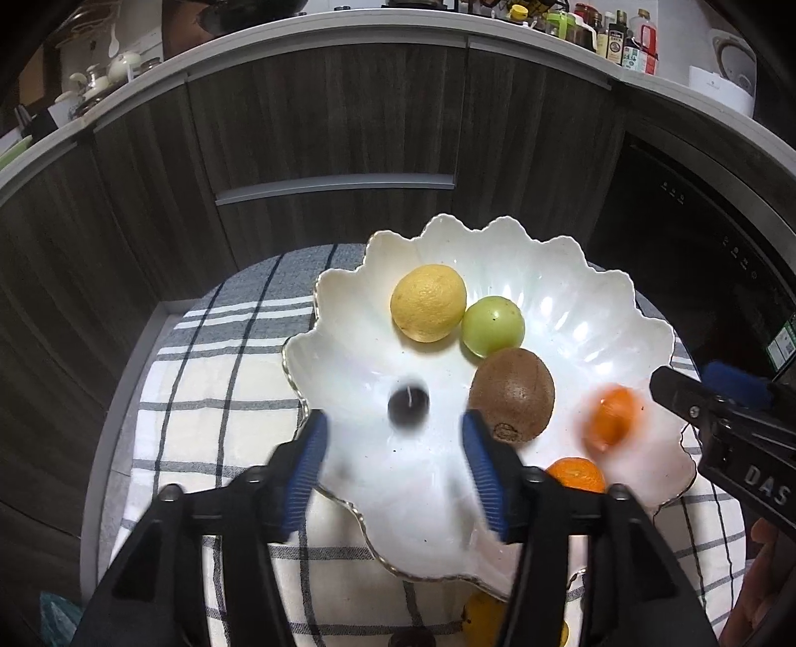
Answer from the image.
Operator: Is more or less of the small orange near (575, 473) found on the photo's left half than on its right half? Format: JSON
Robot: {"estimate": "less"}
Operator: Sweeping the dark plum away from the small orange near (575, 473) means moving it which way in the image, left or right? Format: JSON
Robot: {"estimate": "left"}
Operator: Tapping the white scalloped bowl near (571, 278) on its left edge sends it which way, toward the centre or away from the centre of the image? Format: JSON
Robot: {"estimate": "away from the centre"}
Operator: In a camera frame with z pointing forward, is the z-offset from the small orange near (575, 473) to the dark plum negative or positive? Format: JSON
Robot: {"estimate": "positive"}
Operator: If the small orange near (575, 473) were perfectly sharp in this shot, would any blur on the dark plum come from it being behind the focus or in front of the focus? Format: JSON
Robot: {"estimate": "behind the focus"}
